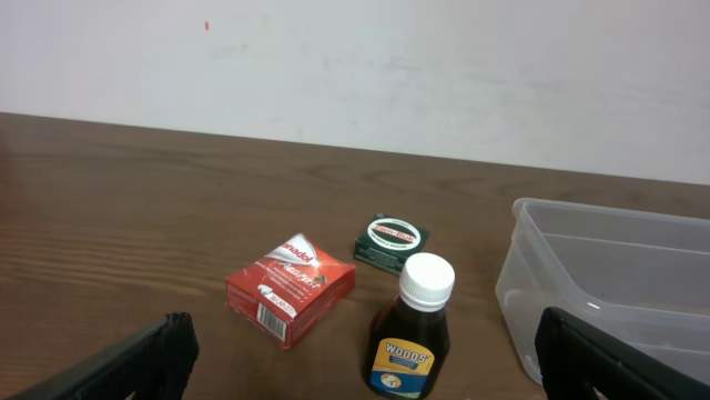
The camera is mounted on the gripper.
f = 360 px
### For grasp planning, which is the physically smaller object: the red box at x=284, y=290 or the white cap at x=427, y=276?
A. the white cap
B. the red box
A.

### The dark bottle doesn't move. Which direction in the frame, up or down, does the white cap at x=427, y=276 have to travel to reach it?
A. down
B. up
A.

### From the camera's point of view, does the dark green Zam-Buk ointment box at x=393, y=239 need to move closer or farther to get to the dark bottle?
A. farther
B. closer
B.

